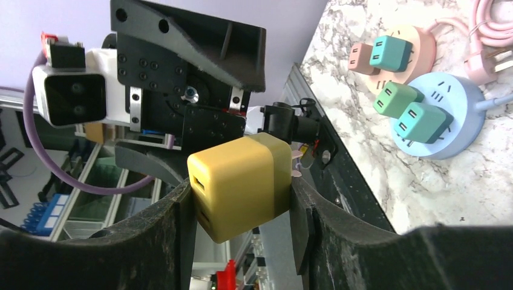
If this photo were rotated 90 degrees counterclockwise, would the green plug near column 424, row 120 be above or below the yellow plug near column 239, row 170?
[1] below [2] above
[2]

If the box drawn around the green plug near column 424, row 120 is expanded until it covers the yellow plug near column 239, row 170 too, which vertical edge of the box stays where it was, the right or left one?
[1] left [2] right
[2]

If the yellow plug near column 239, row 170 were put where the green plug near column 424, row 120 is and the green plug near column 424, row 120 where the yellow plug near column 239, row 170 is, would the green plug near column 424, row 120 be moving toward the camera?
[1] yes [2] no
[1]

